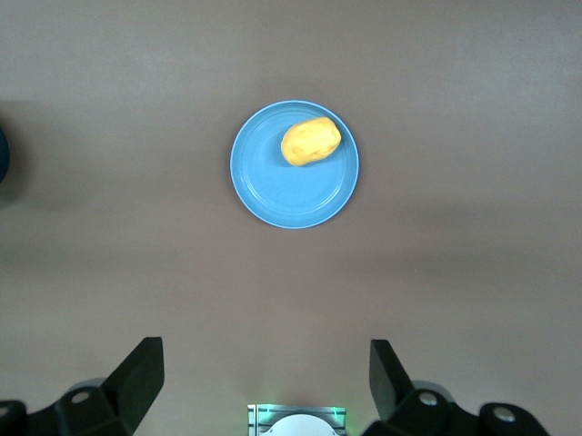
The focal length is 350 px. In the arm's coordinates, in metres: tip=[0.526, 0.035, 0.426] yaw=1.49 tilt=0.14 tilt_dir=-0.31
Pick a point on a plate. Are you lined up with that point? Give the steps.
Plate: pixel (282, 191)
Where the gripper would land: (291, 192)
Error right in the picture ≈ -0.015 m
Error up in the picture ≈ 0.003 m
Picture right, in the arm's axes = (cos(yaw), sin(yaw)) = (cos(1.49), sin(1.49)) = (0.081, 0.997)
Picture up, in the arm's axes = (-sin(yaw), cos(yaw)) = (-0.997, 0.081)
Move = error right × picture right + error up × picture up = -0.015 × (0.081, 0.997) + 0.003 × (-0.997, 0.081) = (-0.004, -0.015) m
Goal = tip + move = (0.526, 0.035) + (-0.004, -0.015) = (0.522, 0.020) m
Length of the move = √((-0.004)² + (-0.015)²) = 0.016 m
Lined up (within 0.02 m)? 0.016 < 0.02, so yes
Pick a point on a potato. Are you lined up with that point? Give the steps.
Potato: pixel (311, 142)
Where the gripper would land: (291, 192)
Error right in the picture ≈ 0.031 m
Error up in the picture ≈ 0.082 m
Picture right, in the arm's axes = (cos(yaw), sin(yaw)) = (cos(1.49), sin(1.49)) = (0.081, 0.997)
Picture up, in the arm's axes = (-sin(yaw), cos(yaw)) = (-0.997, 0.081)
Move = error right × picture right + error up × picture up = 0.031 × (0.081, 0.997) + 0.082 × (-0.997, 0.081) = (-0.079, 0.038) m
Goal = tip + move = (0.526, 0.035) + (-0.079, 0.038) = (0.447, 0.073) m
Length of the move = √((-0.079)² + 0.038²) = 0.088 m
Lined up (within 0.02 m)? 0.088 ≥ 0.02, so no
